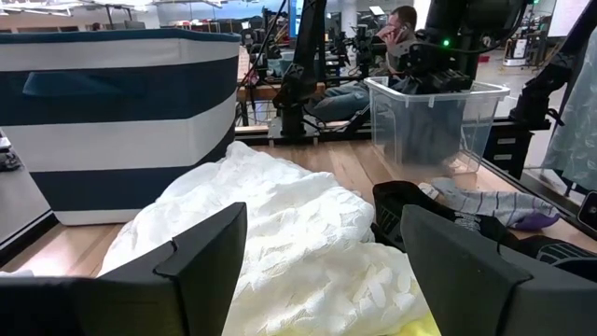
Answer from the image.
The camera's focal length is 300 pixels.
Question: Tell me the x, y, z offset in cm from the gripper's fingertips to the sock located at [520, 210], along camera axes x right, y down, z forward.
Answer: (28.7, 3.5, 29.3)

